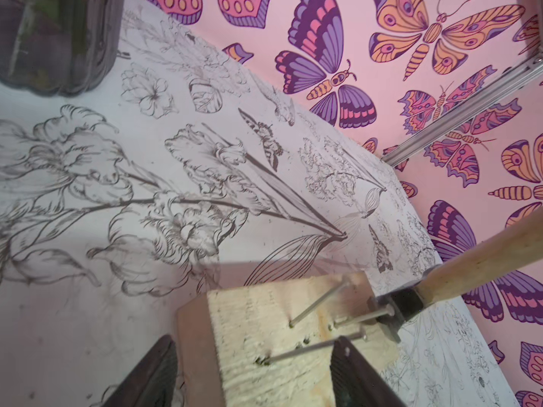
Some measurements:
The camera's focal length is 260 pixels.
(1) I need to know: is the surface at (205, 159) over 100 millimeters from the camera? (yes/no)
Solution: Yes.
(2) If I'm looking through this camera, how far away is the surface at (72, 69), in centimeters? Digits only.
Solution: 17.1
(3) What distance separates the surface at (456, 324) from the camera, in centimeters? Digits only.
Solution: 53.2
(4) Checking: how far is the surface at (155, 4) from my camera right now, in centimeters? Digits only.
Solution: 35.8
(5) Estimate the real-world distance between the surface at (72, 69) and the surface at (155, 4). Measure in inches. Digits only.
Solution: 10.3
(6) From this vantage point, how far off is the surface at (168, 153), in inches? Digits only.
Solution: 8.9
